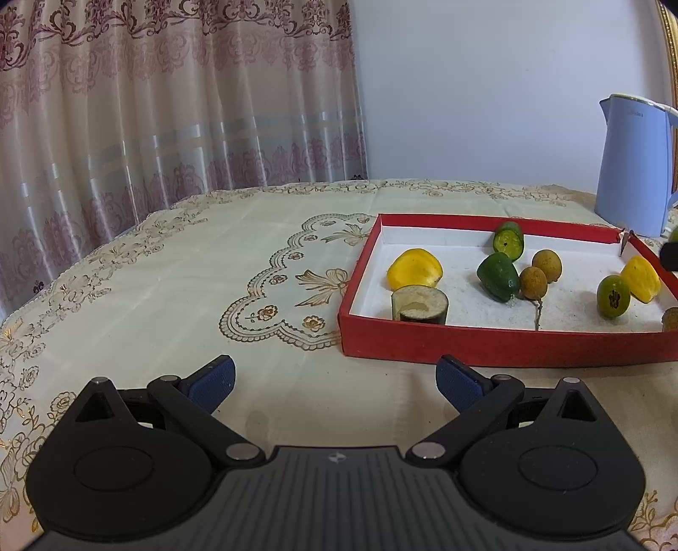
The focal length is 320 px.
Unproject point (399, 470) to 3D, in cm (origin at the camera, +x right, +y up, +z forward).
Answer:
(1.2, -3.8, 5.4)

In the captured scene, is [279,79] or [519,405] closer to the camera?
[519,405]

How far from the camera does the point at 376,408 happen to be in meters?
0.165

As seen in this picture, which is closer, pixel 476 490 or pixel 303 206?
pixel 476 490

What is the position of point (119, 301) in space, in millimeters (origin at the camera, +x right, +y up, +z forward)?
(-243, -23, 295)

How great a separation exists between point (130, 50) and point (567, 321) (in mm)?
1067

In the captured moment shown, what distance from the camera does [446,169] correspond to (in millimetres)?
1171

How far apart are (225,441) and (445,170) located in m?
1.297

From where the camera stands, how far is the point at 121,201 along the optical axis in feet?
2.156

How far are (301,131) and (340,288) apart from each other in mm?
1008

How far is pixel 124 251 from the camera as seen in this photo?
16.93 inches

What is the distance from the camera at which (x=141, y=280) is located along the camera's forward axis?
1.089ft

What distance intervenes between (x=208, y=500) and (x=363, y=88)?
141.9 cm

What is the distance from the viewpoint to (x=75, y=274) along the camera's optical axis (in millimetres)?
377

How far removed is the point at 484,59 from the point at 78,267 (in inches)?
53.12

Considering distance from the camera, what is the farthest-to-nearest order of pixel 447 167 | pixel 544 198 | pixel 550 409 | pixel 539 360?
pixel 447 167 > pixel 544 198 > pixel 539 360 > pixel 550 409

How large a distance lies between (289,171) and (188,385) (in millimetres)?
1036

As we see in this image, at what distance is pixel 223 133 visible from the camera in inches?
34.46

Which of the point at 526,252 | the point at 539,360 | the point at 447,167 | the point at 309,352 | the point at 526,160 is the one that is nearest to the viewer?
the point at 539,360

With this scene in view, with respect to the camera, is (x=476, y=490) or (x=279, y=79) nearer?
(x=476, y=490)

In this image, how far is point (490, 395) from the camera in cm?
8.2

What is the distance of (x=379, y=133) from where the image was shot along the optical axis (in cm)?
124.1

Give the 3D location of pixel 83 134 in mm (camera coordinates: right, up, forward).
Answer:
(-617, 359, 525)
